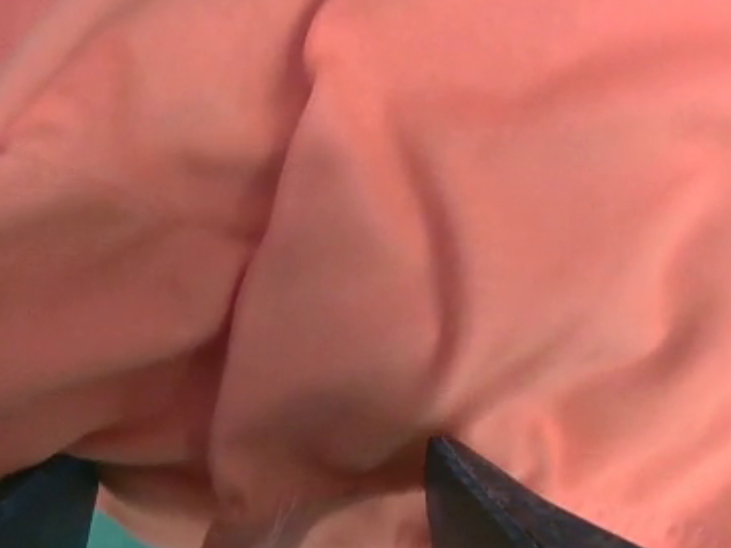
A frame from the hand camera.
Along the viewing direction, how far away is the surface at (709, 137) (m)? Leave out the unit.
0.148
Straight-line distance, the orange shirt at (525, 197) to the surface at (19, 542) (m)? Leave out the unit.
0.098
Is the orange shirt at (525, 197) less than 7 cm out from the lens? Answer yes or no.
No.
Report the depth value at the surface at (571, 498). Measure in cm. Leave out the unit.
16.7
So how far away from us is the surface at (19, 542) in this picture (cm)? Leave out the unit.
10.1
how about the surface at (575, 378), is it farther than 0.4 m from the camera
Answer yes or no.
No.
